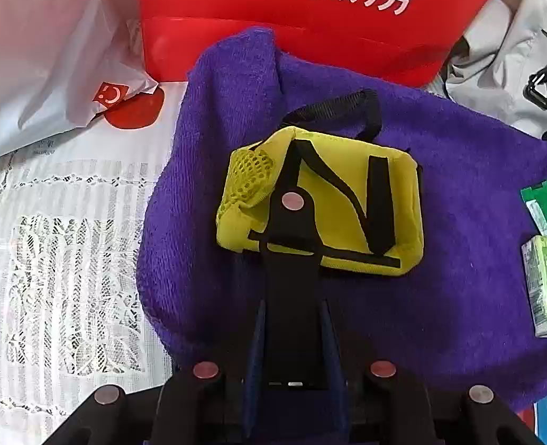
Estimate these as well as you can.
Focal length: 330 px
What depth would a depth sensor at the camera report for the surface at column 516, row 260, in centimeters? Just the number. 19.7
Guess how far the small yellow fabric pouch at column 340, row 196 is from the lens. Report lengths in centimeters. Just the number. 16.1
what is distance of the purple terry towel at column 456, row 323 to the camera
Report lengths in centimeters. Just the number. 16.3
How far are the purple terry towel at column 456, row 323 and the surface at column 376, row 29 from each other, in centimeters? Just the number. 19.2
